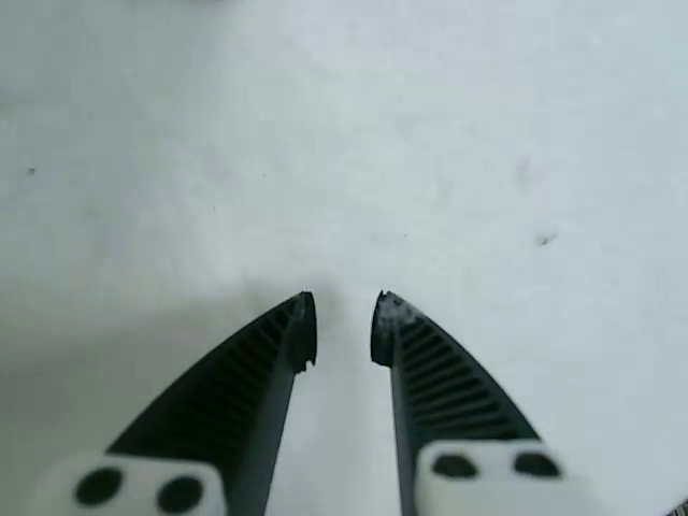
What's the range from the camera to the point at (488,246)? Measure in centimeters. Reply in plain English. Looks like 18.2 centimetres.
Checking: how far is the point at (253,187) from my camera right now? Measure in centimeters. Reply in plain English. That's 15.6 centimetres.
Would you say the point at (513,33) or the point at (24,225) is farther from the camera? Reply in plain English. the point at (513,33)
